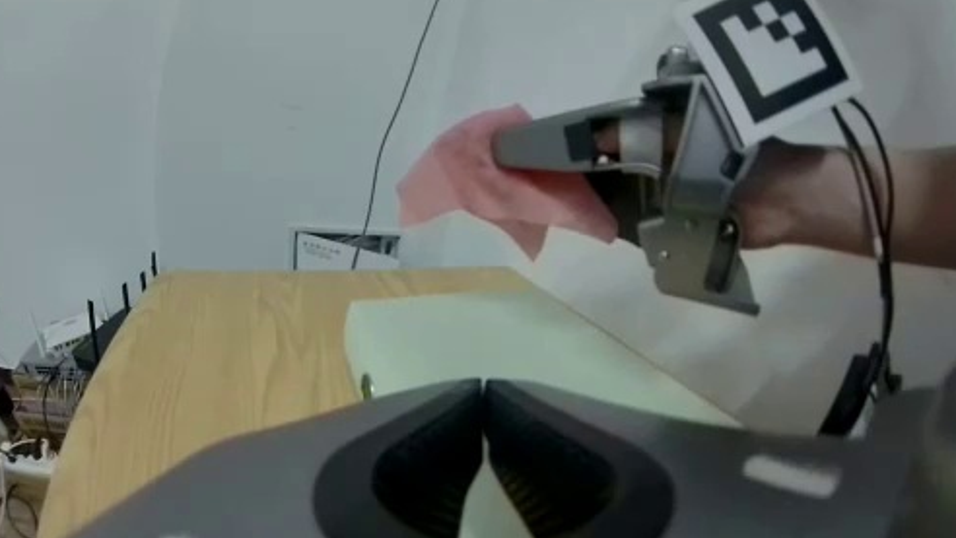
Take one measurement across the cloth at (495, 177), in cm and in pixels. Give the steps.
Real span: about 9.1 cm
Opposite edges: (479, 114), (510, 236)
Apparent span = sqrt((510 - 479)^2 + (236 - 114)^2) = 126 px
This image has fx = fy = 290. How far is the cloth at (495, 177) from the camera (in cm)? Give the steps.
Depth = focal length * real span / apparent span = 290 * 9.1 / 126 = 20.9 cm
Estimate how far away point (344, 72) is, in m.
0.607
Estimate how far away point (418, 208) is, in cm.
23.1
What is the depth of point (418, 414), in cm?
7.7
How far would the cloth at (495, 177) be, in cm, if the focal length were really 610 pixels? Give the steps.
Depth = focal length * real span / apparent span = 610 * 9.1 / 126 = 44.1 cm
